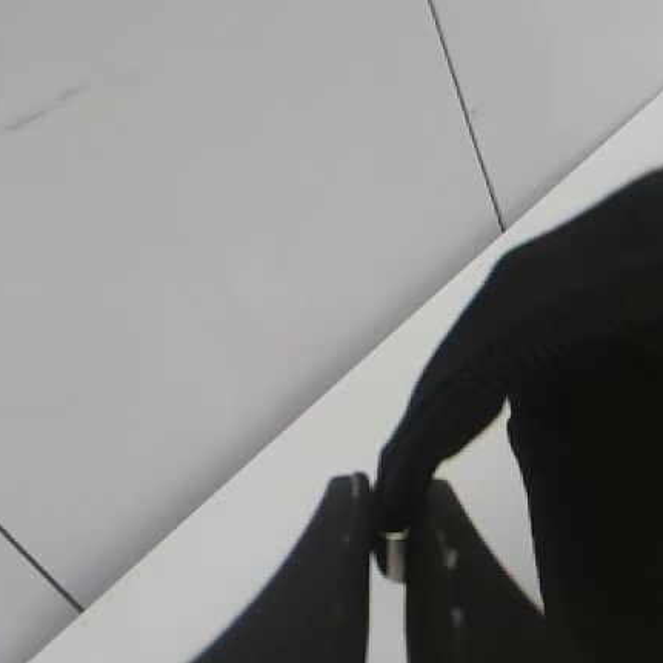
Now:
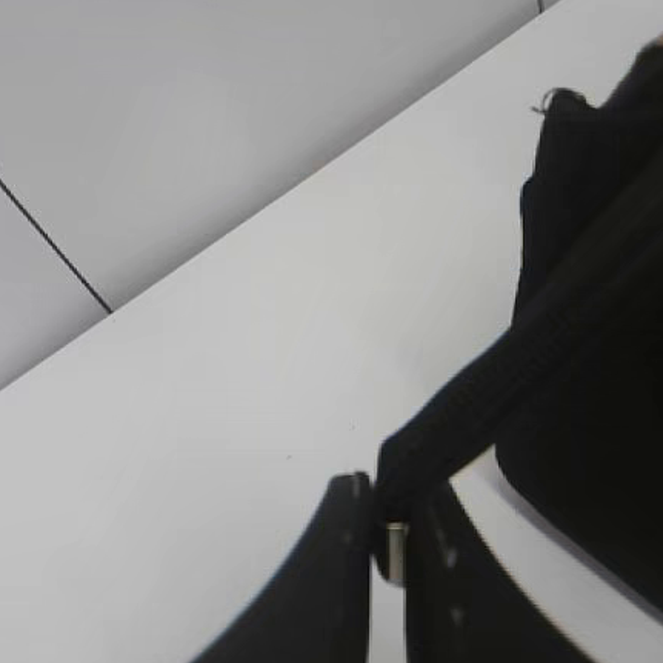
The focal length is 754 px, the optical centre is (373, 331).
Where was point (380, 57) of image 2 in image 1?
[346, 293]
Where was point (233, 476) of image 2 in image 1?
out of view
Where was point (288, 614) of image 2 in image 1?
on the gripper
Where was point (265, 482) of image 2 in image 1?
out of view
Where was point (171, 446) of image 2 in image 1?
out of view
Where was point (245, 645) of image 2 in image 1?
on the gripper
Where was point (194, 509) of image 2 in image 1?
out of view
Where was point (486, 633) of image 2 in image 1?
on the gripper
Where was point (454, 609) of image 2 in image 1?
on the gripper
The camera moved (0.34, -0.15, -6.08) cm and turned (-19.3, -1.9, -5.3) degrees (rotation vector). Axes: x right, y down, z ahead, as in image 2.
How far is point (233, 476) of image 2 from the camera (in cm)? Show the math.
Match in image 1: out of view, so can't triangulate
Depth by eye ≈ 36.1 cm
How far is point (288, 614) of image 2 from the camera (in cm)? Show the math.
Match in image 1: it moves with the camera, so can't triangulate
Depth by eye ≈ 8.0 cm
